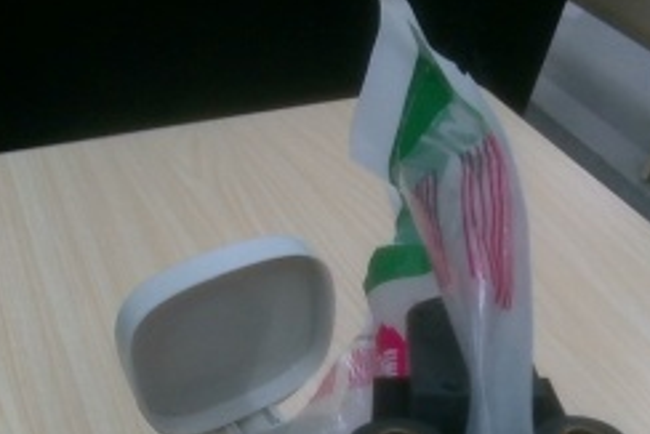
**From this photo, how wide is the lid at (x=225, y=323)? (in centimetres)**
About 7.4 cm, judging by the image.

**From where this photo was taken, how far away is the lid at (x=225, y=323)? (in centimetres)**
Roughly 19.0 cm from the viewpoint.

